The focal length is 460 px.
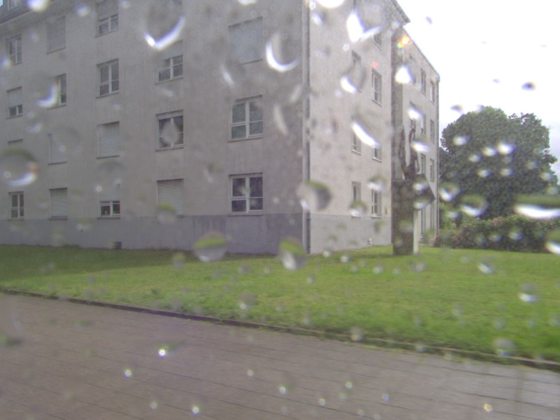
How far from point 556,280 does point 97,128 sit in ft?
61.9

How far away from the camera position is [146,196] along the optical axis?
19.7 metres

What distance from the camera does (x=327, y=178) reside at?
58.9 feet

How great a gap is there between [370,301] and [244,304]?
2.01 meters

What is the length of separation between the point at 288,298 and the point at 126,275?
4.92 meters

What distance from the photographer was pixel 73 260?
1457cm

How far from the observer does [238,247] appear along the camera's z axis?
17.3 meters

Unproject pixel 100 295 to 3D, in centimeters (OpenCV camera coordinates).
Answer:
(-320, 147, 801)

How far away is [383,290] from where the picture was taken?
8.85 m

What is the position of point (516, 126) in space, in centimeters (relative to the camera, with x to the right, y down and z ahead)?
(3119, -1057, 6448)

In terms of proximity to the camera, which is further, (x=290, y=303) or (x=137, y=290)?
(x=137, y=290)

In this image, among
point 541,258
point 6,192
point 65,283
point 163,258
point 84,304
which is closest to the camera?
point 84,304

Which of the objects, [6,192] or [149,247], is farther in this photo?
[6,192]

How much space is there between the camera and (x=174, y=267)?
1237cm

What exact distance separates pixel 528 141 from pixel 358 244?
53.6 m

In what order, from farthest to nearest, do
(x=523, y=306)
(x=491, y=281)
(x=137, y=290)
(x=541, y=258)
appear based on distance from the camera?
(x=541, y=258), (x=491, y=281), (x=137, y=290), (x=523, y=306)

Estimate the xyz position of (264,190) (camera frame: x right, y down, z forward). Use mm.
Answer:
(-591, -662, 16808)

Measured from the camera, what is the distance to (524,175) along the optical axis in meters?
64.5

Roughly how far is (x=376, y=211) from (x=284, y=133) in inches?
364

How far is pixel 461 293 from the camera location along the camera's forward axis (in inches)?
328

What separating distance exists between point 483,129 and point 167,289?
2728 inches

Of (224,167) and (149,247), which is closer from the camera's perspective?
(224,167)

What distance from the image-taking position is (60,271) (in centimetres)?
1161
